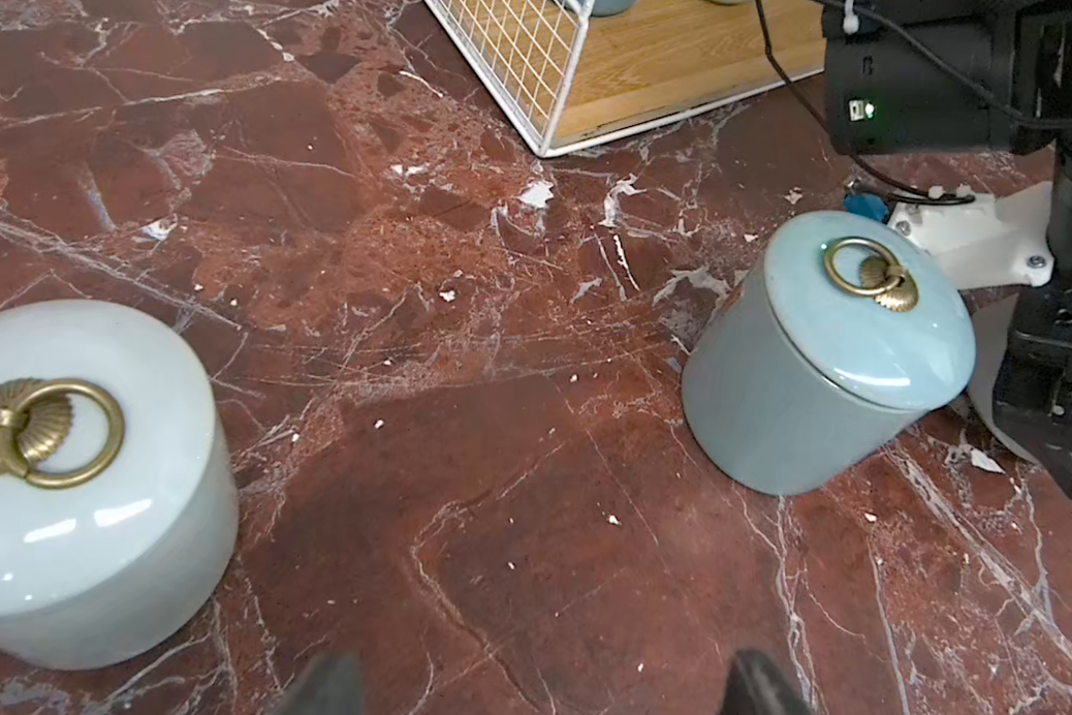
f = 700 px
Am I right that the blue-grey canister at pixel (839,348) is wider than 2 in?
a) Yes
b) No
a)
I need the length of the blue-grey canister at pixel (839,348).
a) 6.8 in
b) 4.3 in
b)
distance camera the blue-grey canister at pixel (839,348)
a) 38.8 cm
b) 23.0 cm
b)
